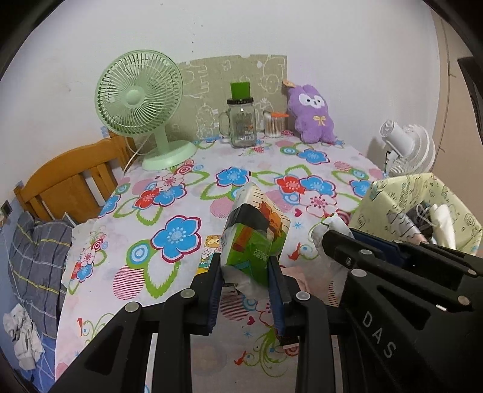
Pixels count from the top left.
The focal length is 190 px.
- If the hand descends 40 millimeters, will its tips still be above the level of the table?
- yep
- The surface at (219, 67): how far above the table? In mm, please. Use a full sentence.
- Relative to the table, the height of the surface at (219, 67) is 244 millimeters.
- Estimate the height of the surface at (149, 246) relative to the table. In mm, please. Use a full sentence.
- Relative to the table, the height of the surface at (149, 246) is 0 millimeters.
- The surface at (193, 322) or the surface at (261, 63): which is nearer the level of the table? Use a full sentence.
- The one that's lower is the surface at (193, 322).
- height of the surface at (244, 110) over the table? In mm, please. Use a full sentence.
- The surface at (244, 110) is 107 millimeters above the table.
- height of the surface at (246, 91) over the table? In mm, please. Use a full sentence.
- Measured up from the table, the surface at (246, 91) is at 158 millimeters.
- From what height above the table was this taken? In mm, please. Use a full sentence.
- The lens's height over the table is 200 millimeters.
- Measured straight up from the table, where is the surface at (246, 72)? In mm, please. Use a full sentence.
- The surface at (246, 72) is 215 millimeters above the table.
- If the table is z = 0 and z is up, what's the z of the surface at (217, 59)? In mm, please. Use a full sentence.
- Measured up from the table, the surface at (217, 59) is at 272 millimeters.
